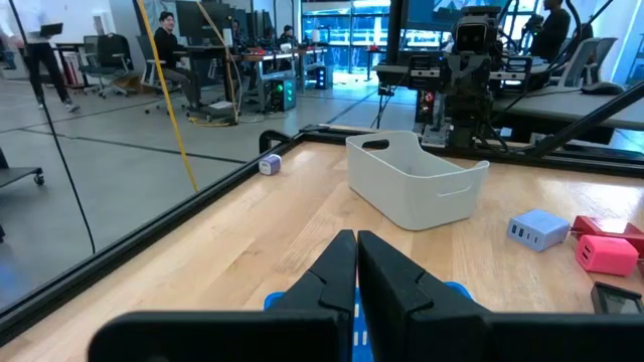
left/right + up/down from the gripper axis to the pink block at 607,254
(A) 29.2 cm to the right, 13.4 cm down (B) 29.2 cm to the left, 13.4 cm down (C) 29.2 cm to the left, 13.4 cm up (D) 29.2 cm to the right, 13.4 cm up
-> (A) 29.2 cm to the right, 13.4 cm down
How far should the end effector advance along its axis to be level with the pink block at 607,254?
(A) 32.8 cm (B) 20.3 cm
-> (B) 20.3 cm
